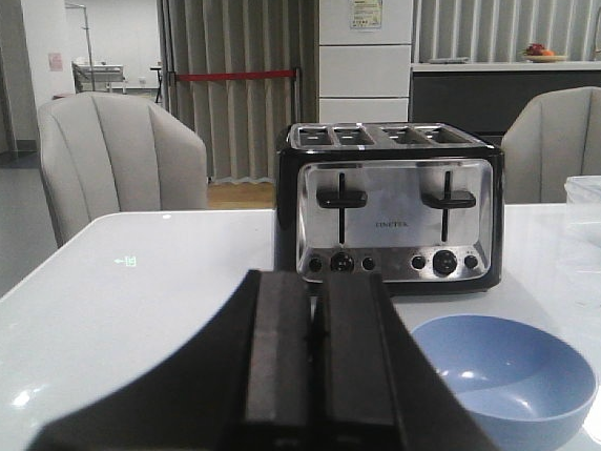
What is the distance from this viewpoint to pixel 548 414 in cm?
38.6

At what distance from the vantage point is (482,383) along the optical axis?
0.43m

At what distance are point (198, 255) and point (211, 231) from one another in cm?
10.1

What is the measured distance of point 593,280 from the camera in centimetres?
63.6

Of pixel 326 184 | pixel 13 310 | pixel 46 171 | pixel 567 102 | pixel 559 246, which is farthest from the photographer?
pixel 567 102

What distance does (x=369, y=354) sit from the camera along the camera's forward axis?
3.43 inches

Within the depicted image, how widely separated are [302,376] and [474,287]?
0.54 meters

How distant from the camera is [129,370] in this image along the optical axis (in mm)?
479

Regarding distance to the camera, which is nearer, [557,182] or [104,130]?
[104,130]

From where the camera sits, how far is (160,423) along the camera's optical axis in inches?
2.62

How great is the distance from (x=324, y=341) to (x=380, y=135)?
23.18 inches

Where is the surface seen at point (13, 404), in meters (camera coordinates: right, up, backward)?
(-0.233, -0.144, -0.439)

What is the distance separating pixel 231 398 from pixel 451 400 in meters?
0.03

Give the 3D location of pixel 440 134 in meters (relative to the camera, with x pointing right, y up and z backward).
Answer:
(0.184, 0.120, -0.667)

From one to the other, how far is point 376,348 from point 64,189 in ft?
4.78

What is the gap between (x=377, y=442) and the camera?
7.2 centimetres

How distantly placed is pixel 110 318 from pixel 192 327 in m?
0.10

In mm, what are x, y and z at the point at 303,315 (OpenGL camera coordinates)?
(1, -17, -100)

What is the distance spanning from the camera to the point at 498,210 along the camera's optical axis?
1.848 feet

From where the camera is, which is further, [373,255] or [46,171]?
[46,171]

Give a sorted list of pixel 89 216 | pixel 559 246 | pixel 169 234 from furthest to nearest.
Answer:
pixel 89 216 → pixel 169 234 → pixel 559 246

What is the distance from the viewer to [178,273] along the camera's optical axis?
679 mm

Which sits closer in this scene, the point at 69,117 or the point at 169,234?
the point at 169,234
